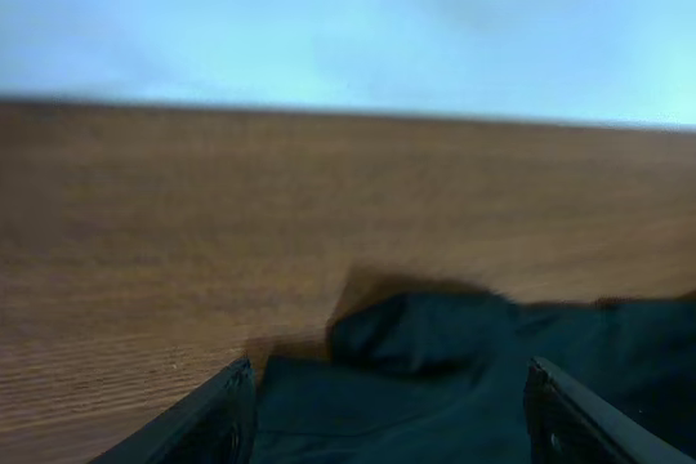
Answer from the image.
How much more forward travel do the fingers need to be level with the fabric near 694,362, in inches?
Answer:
7.2in
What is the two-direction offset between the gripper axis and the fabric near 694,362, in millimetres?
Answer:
243mm right and 169mm down
